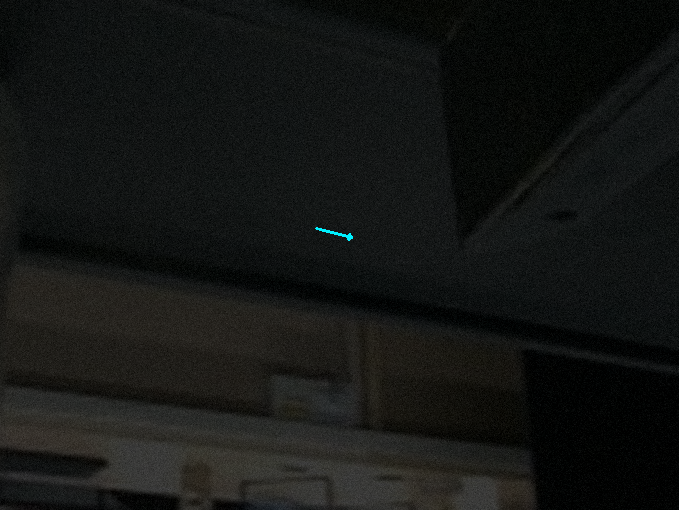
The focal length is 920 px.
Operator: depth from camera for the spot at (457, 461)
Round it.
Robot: 6 feet
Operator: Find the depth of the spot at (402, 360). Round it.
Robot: 6 feet
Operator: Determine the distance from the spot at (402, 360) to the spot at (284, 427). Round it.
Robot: 1 foot
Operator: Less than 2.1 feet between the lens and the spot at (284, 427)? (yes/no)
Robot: no
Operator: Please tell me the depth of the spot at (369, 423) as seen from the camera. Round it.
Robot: 5 feet
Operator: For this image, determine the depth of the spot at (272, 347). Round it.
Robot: 5 feet
